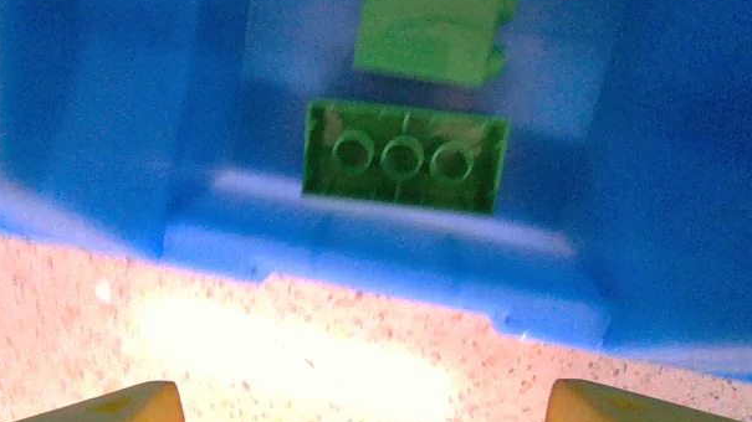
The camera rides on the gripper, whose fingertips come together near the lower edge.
am i left of the blue bin near (159, 55)
A: Yes
B: No
Answer:
B
I'm trying to aim at the green brick near (372, 152) — tell me the sideways and up/down shift.
A: right 3 mm, up 24 mm
B: right 3 mm, down 24 mm
Answer:
A
How far ahead of your fingertips is the blue bin near (159, 55), counting only the way the gripper faces?
A: 199 mm
B: 30 mm
C: 56 mm
D: 106 mm
Answer:
C
From this vantage point, how far off is the green brick near (372, 152)?
A: 293 mm
B: 545 mm
C: 157 mm
D: 85 mm
Answer:
C
